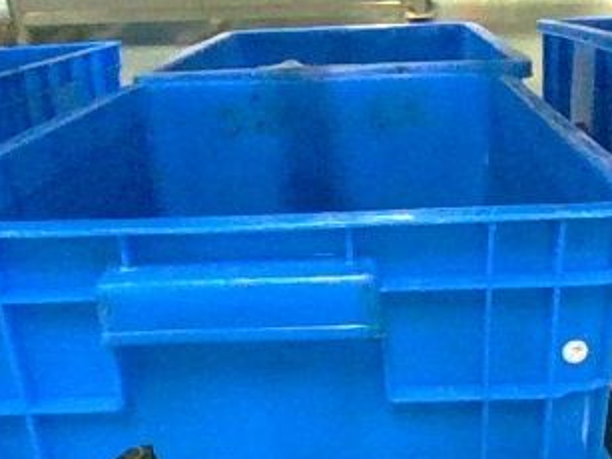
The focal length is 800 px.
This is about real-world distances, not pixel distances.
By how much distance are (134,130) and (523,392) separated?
0.460 m

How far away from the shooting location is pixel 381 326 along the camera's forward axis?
292mm

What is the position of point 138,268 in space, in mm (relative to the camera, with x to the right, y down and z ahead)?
(-61, 15, 303)

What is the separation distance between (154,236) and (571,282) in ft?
0.504

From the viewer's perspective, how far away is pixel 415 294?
0.299 metres

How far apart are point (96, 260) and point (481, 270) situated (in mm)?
142

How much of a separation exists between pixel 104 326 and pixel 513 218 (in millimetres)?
153

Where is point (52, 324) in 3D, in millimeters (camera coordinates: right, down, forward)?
(-97, 37, 316)

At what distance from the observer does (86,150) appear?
57.7cm

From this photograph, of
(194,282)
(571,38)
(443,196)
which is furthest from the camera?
(571,38)

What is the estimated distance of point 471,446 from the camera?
1.055ft

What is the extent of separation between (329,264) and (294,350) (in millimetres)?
41

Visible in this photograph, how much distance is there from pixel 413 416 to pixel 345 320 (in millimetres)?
59

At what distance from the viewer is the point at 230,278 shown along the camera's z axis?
0.291m

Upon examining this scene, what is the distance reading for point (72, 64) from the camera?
39.77 inches

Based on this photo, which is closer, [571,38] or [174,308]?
[174,308]

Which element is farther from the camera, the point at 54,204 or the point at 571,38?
the point at 571,38

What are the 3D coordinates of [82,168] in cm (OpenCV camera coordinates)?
(-14.9, -3.9, 56.5)

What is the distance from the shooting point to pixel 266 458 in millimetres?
331

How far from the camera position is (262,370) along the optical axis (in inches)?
12.41

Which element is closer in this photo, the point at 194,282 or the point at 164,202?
the point at 194,282

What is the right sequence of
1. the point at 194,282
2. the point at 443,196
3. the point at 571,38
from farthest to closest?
the point at 571,38
the point at 443,196
the point at 194,282

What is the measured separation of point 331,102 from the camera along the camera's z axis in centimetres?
69.9
